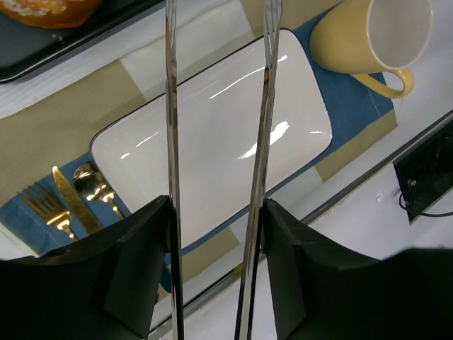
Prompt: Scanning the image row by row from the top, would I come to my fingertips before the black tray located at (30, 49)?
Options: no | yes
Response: no

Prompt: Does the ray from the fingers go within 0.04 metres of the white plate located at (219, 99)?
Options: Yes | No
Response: No

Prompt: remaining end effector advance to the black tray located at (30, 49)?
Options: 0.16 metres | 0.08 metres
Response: 0.16 metres

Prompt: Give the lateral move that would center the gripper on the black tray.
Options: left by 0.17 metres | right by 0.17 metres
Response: left by 0.17 metres

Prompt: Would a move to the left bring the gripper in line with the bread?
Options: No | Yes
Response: Yes

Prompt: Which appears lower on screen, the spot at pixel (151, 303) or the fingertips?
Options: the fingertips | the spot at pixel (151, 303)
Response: the spot at pixel (151, 303)

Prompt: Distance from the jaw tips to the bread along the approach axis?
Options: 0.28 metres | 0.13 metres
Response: 0.13 metres

